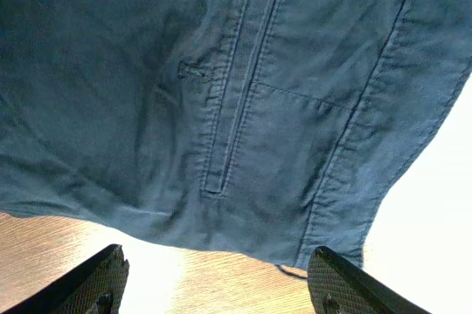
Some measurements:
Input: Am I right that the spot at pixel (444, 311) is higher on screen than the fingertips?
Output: No
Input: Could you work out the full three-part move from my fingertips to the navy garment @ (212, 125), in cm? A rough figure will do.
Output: Left 0 centimeters, up 1 centimeter and forward 11 centimeters
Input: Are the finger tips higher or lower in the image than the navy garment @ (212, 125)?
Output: Lower
